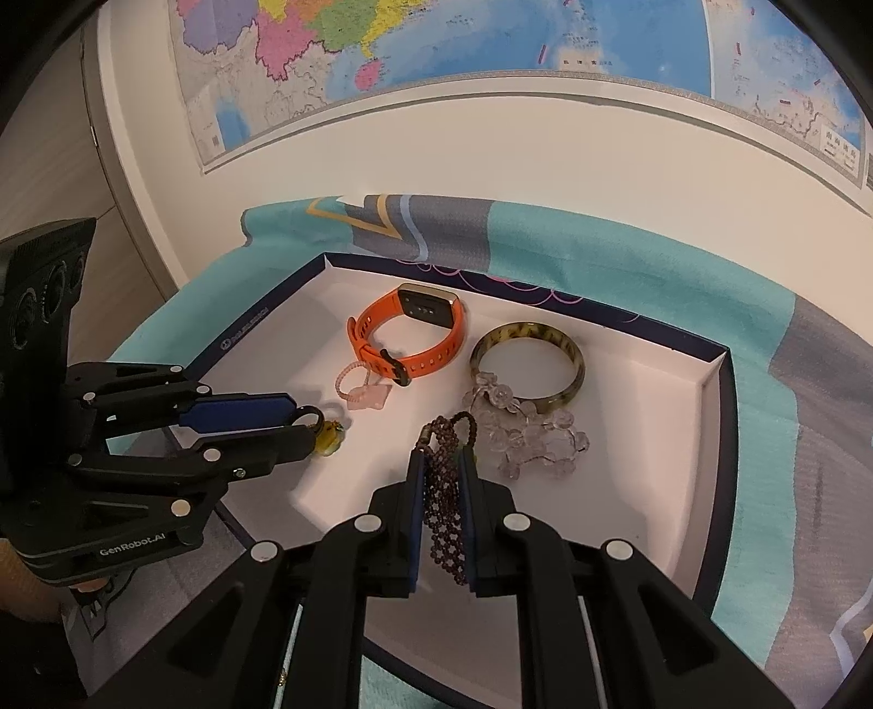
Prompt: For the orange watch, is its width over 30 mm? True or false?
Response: True

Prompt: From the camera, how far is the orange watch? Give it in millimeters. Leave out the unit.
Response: 199

